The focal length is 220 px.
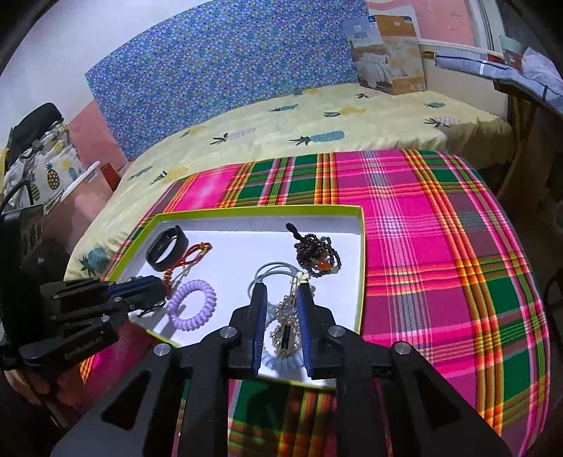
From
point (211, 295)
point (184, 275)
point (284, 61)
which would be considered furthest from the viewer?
point (284, 61)

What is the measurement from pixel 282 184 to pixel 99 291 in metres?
0.27

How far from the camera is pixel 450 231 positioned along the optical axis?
0.565 feet

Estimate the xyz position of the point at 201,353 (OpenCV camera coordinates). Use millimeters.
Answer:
(-28, 42, 65)

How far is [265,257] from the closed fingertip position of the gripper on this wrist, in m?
0.09

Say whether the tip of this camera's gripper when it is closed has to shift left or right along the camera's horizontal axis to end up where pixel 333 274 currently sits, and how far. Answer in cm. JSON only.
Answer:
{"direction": "right", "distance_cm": 4.5}

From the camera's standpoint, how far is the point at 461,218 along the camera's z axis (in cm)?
17.7

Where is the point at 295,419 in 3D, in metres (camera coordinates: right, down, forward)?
(0.010, 0.123, 0.105)

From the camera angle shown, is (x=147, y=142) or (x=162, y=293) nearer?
(x=162, y=293)

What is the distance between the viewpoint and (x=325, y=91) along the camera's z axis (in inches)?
43.45

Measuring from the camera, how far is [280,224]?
0.747ft

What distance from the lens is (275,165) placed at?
352 millimetres

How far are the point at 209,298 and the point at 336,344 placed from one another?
5.74 inches

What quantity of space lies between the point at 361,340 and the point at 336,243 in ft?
0.45

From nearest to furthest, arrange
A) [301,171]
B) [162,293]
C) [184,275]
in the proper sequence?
[162,293], [184,275], [301,171]

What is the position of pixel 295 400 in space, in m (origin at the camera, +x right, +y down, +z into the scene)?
(0.011, 0.112, 0.116)

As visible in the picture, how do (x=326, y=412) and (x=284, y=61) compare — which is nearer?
(x=326, y=412)

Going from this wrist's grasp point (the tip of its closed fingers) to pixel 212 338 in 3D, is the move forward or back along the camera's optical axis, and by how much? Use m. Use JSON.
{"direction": "back", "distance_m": 0.055}

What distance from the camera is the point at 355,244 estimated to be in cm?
19.6

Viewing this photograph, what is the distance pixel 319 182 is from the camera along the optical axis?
28.7 centimetres

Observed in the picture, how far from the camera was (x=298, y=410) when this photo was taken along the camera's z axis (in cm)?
11.0

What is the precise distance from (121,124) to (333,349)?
165.2cm

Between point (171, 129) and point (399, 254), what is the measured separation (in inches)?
58.19

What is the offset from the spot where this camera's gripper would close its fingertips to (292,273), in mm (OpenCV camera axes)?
(10, -3, 61)

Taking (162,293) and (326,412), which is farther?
(162,293)

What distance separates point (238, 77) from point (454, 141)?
1.21 m

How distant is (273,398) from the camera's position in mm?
120
